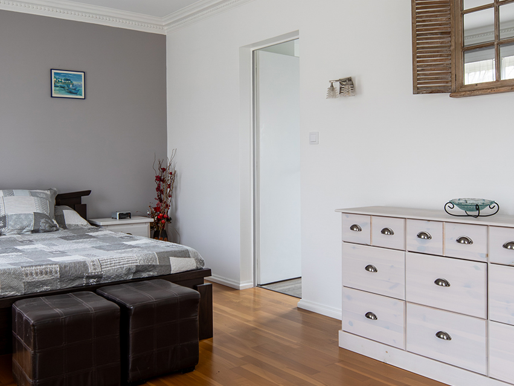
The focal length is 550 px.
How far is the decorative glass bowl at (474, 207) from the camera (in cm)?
300.0
